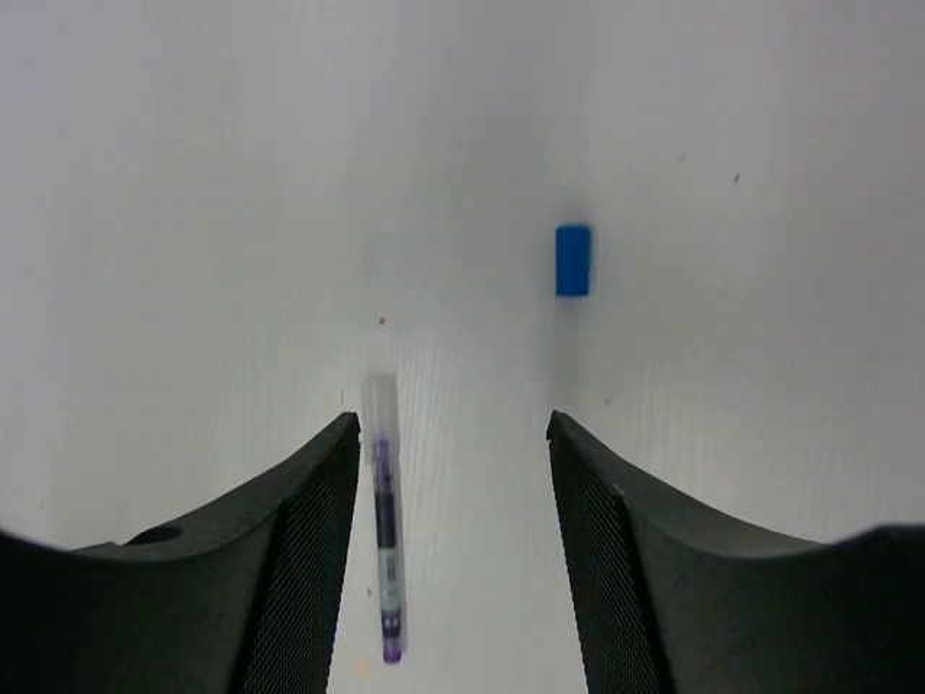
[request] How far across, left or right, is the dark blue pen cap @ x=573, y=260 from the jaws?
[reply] 52 mm right
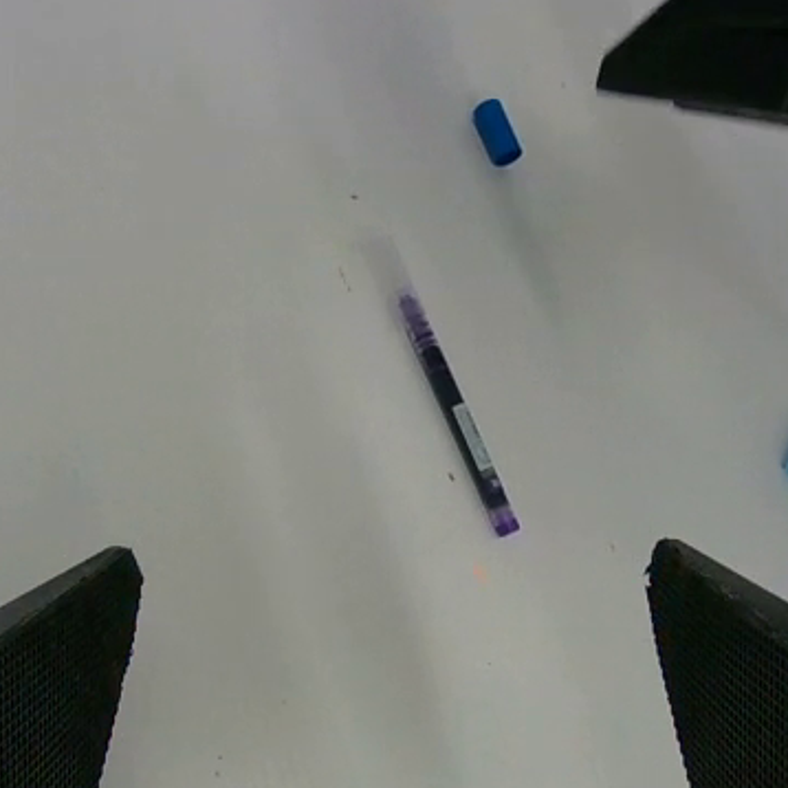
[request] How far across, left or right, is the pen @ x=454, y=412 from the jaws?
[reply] 26 mm right
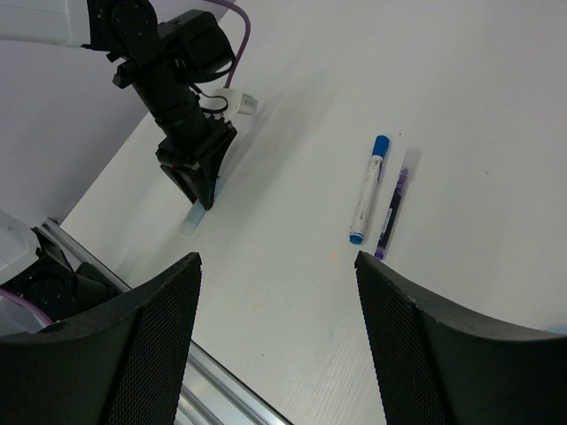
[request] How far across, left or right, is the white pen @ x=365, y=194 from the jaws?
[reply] 100 mm right
